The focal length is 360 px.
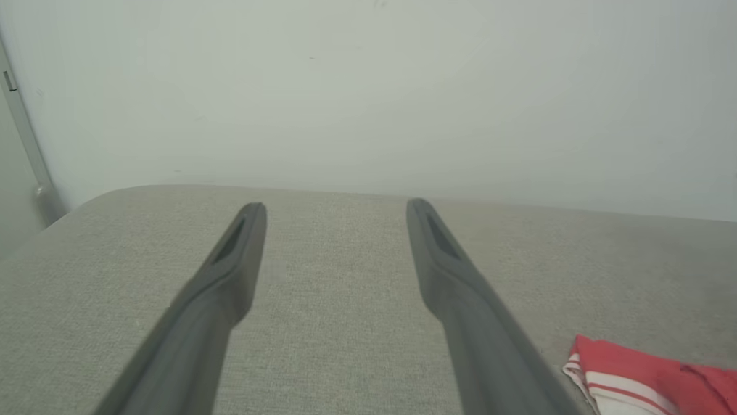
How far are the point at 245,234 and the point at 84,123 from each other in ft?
2.60

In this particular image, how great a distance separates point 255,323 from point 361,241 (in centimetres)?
15.1

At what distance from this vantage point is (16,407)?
0.737 ft

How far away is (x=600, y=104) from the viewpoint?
635mm

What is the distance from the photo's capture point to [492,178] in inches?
27.75

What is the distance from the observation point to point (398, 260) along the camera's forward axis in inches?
14.95

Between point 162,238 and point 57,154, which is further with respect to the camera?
point 57,154

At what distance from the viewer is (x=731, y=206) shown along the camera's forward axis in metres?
0.74

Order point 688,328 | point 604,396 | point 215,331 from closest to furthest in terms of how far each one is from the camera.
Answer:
point 215,331
point 604,396
point 688,328

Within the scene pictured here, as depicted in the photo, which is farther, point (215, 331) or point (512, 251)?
point (512, 251)

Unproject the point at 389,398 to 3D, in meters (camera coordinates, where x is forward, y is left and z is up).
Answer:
(0.254, -0.014, -0.132)

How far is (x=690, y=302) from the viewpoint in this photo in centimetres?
35.6

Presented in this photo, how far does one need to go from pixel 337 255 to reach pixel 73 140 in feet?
2.16

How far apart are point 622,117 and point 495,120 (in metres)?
0.23

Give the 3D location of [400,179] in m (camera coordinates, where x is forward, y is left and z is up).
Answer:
(0.702, -0.063, 0.056)

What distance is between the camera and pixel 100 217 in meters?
0.43

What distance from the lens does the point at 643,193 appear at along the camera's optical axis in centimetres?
72.4
